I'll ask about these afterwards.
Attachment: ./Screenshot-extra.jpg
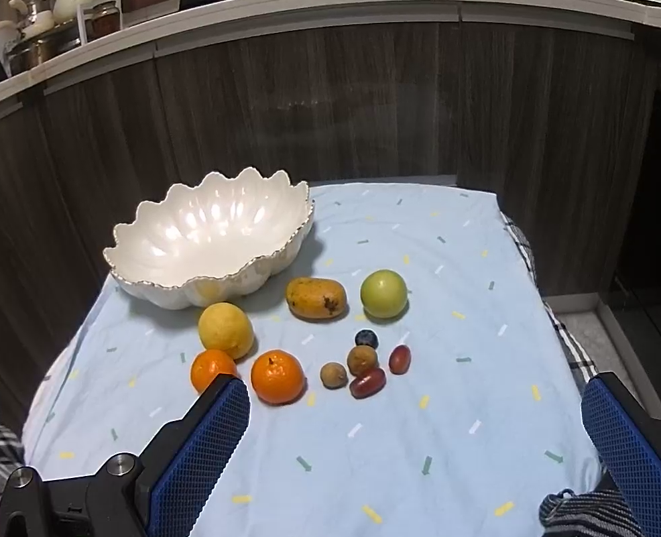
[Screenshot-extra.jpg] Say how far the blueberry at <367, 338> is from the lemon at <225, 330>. 5.3 inches.
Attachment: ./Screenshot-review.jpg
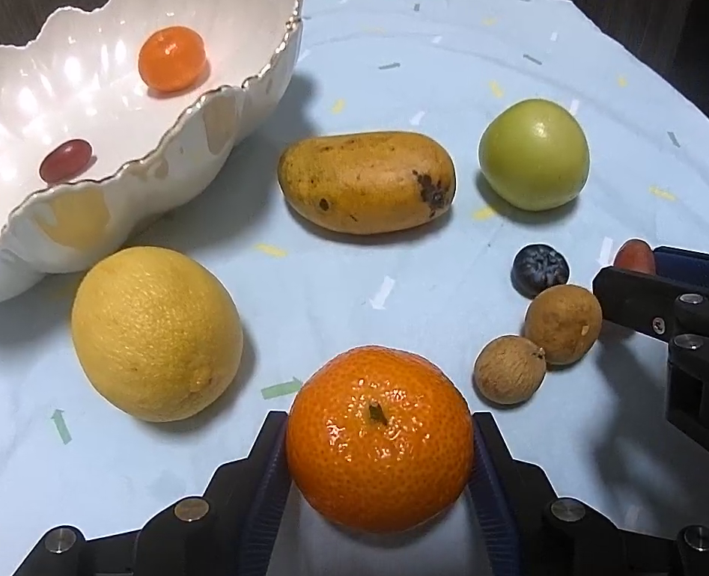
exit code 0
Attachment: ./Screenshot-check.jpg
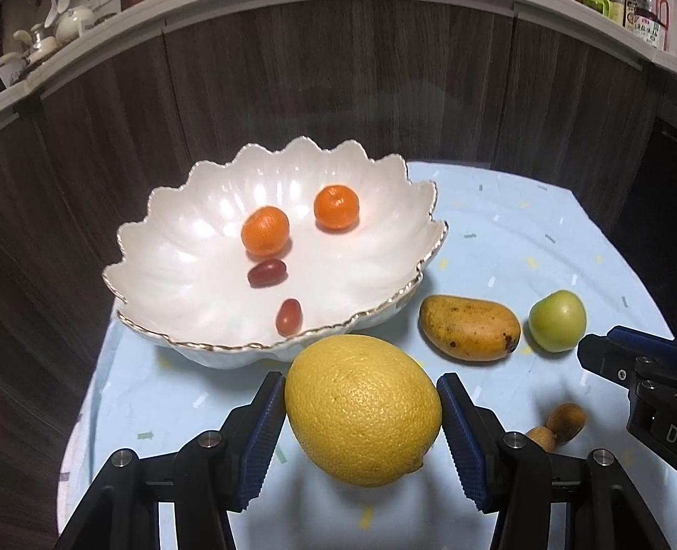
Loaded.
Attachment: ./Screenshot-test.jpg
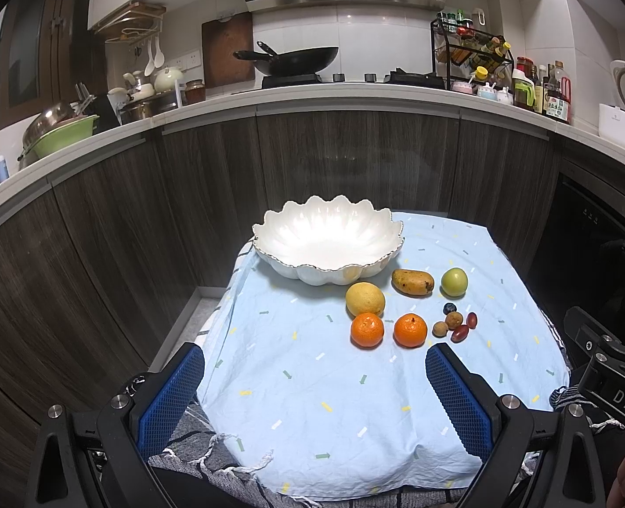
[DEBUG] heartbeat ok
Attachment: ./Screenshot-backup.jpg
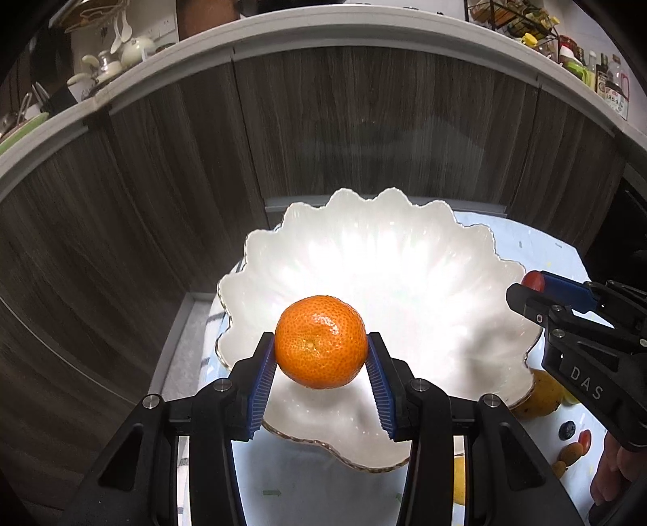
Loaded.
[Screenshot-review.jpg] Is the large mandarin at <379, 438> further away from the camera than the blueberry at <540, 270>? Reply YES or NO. NO.
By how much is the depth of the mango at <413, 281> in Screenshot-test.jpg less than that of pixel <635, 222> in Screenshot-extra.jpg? 11.5 inches.
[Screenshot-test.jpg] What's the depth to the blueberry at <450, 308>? 14.8 inches.
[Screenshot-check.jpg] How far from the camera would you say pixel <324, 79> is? 17.8 inches.
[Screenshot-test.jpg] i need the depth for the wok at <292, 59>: 29.5 inches.
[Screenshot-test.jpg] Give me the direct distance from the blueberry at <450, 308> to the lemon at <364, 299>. 5.7 inches.
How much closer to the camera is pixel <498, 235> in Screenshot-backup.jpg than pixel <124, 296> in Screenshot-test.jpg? 13.4 inches.
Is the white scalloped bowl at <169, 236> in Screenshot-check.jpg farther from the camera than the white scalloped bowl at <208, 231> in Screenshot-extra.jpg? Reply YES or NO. NO.
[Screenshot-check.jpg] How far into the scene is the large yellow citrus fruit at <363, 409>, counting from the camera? 3.4 inches.
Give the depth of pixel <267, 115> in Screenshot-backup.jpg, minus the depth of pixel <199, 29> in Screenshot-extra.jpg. -11.1 inches.
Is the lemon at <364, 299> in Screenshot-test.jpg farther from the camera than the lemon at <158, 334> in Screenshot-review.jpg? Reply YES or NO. YES.
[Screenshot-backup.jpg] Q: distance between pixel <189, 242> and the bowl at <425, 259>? 24.0 inches.
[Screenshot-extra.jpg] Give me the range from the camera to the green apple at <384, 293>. 15.6 inches.
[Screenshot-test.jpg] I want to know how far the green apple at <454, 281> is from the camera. 15.5 inches.
